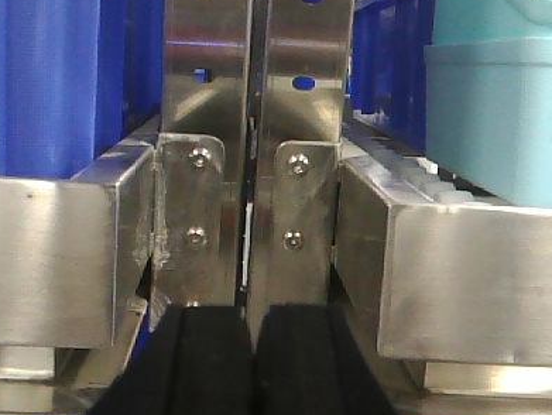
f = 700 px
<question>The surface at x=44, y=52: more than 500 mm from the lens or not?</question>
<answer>no</answer>
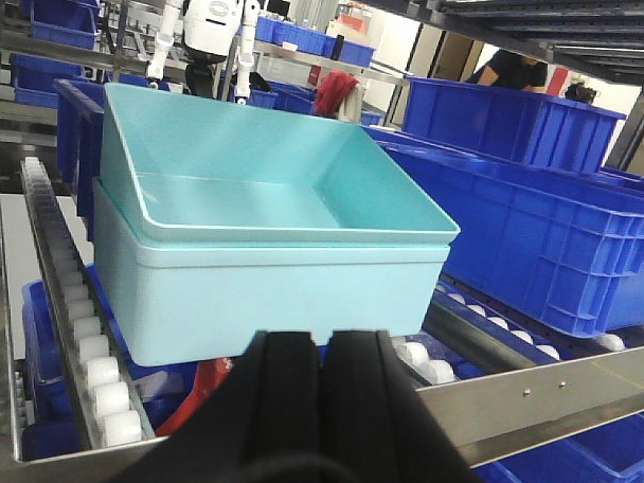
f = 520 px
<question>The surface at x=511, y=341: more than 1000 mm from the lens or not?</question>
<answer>no</answer>
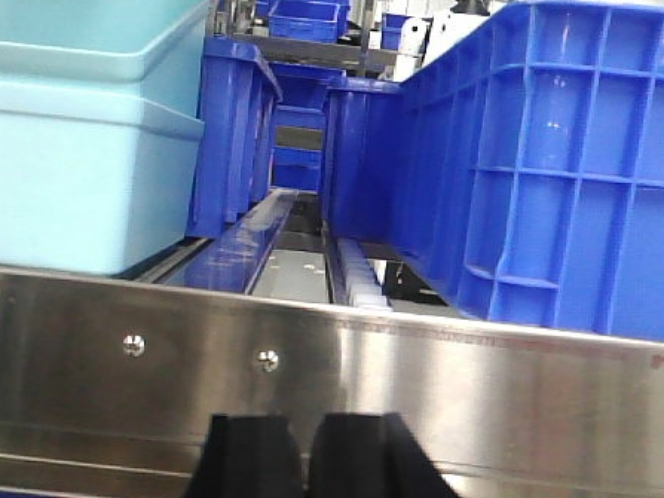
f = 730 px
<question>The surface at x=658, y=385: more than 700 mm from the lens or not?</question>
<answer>no</answer>
